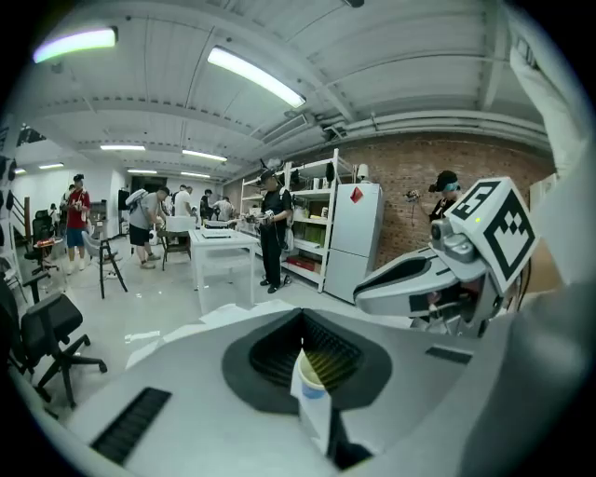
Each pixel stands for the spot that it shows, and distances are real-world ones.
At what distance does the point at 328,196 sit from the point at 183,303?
2386 mm

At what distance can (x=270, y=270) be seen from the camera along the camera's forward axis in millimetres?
1852

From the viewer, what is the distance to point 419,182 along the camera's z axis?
4.794ft

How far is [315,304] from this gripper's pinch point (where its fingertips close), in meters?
1.775

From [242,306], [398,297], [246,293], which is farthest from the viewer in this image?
[246,293]

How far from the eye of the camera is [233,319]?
0.365 metres

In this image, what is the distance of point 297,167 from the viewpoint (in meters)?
2.147

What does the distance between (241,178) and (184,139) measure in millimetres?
2334

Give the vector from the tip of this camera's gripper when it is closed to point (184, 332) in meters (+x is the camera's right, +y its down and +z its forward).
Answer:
(-0.305, 0.192, 0.159)

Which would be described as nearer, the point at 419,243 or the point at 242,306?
the point at 242,306

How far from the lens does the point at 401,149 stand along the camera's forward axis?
155.7 cm

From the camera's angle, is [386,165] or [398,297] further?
[386,165]

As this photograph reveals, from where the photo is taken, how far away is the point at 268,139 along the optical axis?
99.84 inches

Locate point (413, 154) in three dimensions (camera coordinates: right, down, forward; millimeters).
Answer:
(1634, -1201, 1449)

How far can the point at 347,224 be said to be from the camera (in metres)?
1.648

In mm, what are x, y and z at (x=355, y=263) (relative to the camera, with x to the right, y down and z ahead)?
(699, 289, 1615)

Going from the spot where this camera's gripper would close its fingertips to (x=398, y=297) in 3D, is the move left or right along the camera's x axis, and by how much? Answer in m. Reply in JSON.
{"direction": "right", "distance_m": 0.084}

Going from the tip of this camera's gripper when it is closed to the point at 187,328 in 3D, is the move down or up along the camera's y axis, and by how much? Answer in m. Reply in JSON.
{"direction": "down", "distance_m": 0.190}

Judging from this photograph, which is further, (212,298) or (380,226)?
(380,226)

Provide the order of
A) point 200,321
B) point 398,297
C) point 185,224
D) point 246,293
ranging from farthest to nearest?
point 185,224 > point 246,293 > point 200,321 > point 398,297

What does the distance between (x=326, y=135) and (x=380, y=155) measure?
0.997 m

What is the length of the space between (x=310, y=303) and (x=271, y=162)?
107.40 inches

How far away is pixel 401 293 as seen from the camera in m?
0.103

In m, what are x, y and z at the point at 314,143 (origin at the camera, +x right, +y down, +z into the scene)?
(0.333, -1.927, 2.461)

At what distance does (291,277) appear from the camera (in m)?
2.400

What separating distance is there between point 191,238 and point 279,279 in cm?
121.7

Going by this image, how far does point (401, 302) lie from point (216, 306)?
1.768 metres
